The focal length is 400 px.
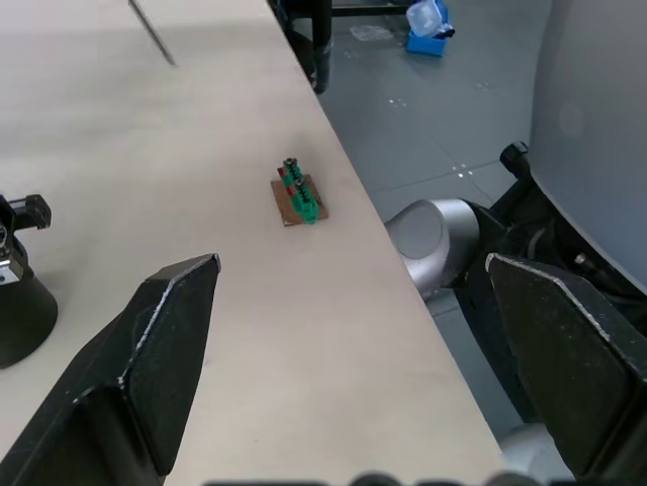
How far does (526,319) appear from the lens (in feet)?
0.276

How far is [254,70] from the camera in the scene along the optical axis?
36.9 cm

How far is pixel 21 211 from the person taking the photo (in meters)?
0.162

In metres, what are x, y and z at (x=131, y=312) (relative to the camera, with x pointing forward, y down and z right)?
(0.068, 0.013, -0.032)

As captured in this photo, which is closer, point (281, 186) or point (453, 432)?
point (453, 432)

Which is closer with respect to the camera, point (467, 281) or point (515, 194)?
point (467, 281)

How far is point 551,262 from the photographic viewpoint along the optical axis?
0.929ft

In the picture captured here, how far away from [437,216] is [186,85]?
0.259 metres

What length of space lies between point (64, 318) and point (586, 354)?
22.1 centimetres

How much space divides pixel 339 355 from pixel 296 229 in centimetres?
8.5

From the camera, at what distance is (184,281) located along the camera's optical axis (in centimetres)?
7.8

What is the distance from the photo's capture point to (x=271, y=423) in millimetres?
172

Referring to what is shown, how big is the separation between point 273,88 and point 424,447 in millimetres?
297

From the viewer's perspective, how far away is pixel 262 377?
0.607 ft

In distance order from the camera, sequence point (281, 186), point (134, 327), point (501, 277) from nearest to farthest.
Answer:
point (134, 327), point (501, 277), point (281, 186)

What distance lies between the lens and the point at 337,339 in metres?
0.200

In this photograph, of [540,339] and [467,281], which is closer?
[540,339]

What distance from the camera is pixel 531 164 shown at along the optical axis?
25.6 cm

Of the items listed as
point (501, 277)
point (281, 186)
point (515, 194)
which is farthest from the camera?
point (515, 194)

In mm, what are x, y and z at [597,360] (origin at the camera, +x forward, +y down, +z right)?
(65, 20, 46)

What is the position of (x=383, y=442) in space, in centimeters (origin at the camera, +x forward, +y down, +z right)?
(16.9, 8.7, 2.7)

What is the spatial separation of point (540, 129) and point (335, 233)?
13.5 cm
